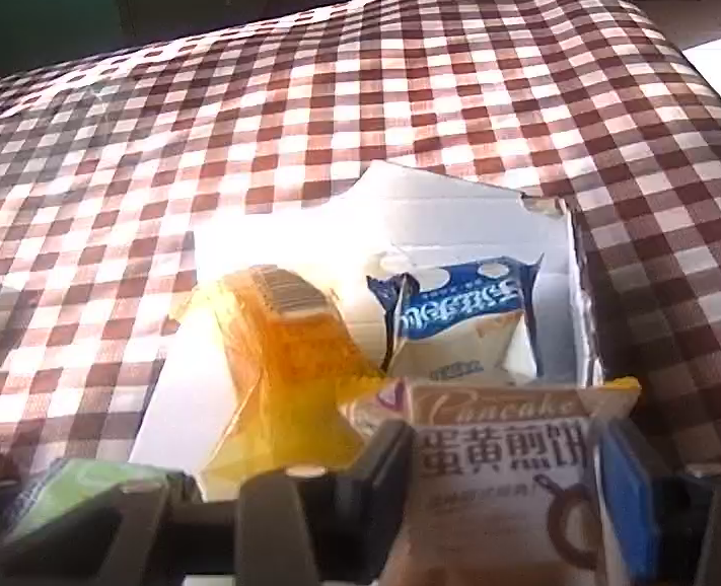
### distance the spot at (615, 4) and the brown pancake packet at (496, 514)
48.4 cm

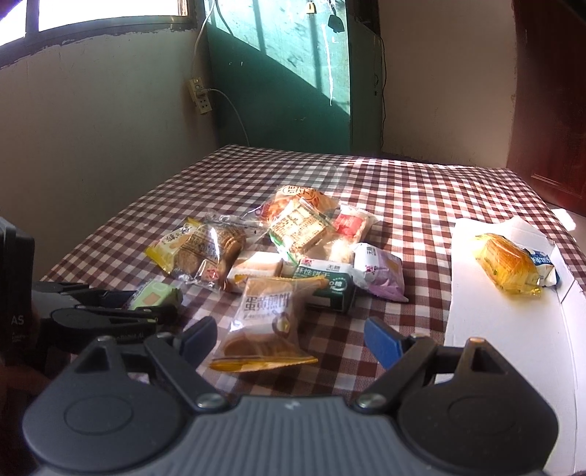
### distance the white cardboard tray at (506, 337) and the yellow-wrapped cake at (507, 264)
7.9 cm

